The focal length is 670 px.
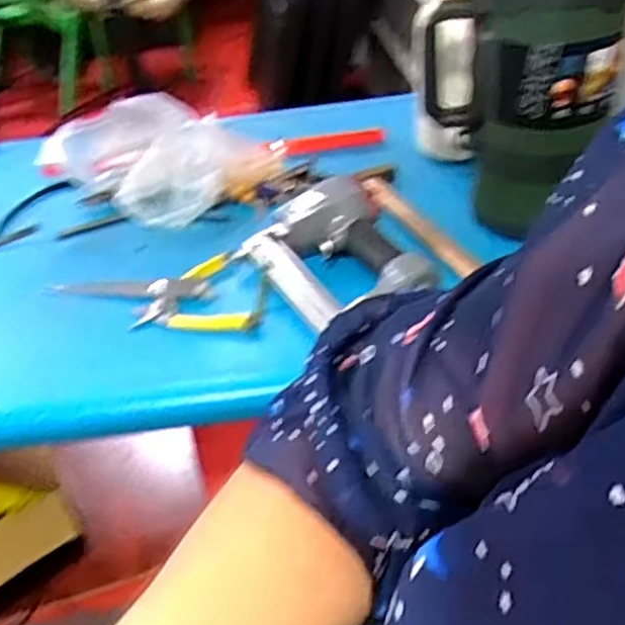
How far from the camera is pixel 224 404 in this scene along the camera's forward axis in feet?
2.04

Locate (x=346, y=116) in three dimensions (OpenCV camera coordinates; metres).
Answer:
(0.054, -0.314, 1.078)

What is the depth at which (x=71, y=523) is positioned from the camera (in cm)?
95.1

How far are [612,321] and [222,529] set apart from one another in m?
0.17

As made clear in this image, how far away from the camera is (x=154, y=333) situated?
683 millimetres

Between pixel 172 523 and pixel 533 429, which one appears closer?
pixel 533 429

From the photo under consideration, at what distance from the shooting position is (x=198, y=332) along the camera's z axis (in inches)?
26.60

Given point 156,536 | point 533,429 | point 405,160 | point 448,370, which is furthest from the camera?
point 156,536

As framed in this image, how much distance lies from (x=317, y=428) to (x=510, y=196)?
52.8cm

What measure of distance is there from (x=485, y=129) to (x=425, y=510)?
1.716 feet

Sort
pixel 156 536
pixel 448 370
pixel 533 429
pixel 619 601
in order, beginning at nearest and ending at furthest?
pixel 619 601 < pixel 533 429 < pixel 448 370 < pixel 156 536

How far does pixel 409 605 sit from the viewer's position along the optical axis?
0.24m

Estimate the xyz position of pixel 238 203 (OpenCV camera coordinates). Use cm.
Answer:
(-9.6, -14.1, 86.9)

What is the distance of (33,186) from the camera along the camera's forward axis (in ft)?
3.16

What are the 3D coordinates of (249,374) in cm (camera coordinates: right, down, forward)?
(-6.0, 5.9, 64.2)

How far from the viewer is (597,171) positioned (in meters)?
0.22

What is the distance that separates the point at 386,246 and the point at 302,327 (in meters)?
0.14

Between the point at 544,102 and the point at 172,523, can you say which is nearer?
the point at 544,102

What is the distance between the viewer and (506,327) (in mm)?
232

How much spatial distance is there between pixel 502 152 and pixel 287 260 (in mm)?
253

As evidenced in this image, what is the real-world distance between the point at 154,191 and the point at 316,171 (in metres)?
0.23

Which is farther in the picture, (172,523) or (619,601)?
(172,523)

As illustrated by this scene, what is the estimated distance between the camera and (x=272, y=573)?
0.26 metres
